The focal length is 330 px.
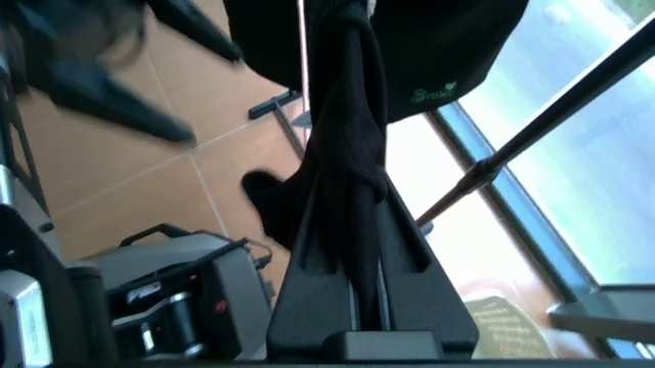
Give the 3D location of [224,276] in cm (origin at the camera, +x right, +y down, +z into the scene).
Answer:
(-27.2, 25.6, 92.1)

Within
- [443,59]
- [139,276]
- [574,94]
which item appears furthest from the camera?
[139,276]

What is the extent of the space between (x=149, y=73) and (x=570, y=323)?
182.5cm

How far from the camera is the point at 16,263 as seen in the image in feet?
1.166

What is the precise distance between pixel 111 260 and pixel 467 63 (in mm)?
1016

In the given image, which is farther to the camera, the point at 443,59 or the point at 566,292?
the point at 566,292

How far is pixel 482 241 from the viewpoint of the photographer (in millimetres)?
1208

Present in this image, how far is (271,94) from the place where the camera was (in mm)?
1390

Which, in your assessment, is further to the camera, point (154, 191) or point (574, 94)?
point (154, 191)

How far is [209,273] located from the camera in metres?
0.930

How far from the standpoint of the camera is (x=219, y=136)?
132.4 centimetres

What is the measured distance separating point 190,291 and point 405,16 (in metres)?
0.885

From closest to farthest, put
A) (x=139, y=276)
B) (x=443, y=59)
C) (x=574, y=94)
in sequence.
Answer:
(x=574, y=94) < (x=443, y=59) < (x=139, y=276)

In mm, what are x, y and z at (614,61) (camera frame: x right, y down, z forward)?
(216, -91, 236)

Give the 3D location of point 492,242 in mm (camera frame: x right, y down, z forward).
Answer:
(632, 213, 1205)

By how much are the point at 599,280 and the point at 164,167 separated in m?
1.625

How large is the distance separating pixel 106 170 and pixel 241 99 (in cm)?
58.6

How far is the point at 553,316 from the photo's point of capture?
1084 mm

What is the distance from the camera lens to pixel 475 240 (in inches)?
47.62

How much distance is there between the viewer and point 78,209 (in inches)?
47.85

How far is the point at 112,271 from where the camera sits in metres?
0.919

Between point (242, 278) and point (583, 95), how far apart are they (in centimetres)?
86.0

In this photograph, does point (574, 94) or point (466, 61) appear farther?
point (466, 61)
